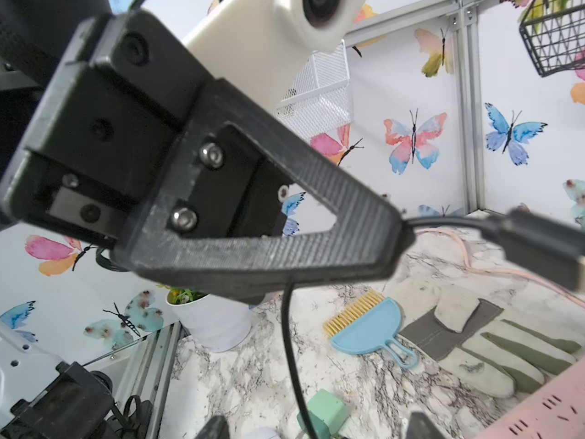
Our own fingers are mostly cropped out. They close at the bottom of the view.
Query: Along the direction of approach, how far does the green charger at (322, 415) lie ahead of the tips?
Result: approximately 175 millimetres
Query: What left-right shift would put the TCP in line with the green charger at (322, 415)?
Result: right: 13 millimetres
